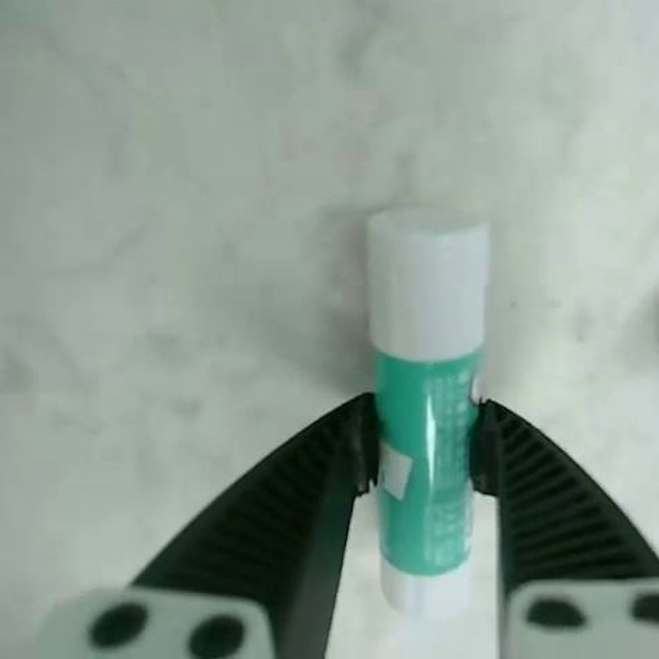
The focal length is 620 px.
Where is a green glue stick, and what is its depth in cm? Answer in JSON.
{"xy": [429, 254], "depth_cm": 10.8}
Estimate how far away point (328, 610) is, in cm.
10.1
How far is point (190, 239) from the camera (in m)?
0.13
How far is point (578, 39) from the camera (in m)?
0.12
